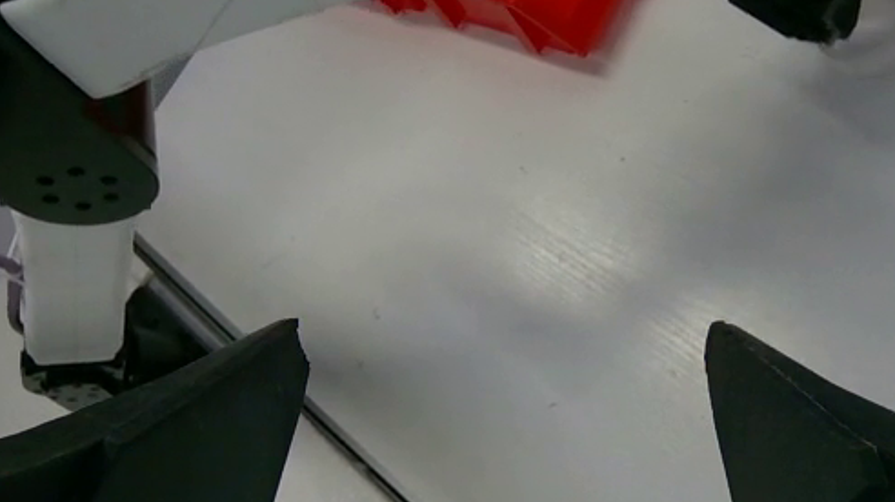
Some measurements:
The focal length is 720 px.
<question>Report the distance the red bin block at pixel (524,6) lies ahead of the fingertips along the gripper's heading. A rough figure will do.</question>
<answer>38 cm</answer>
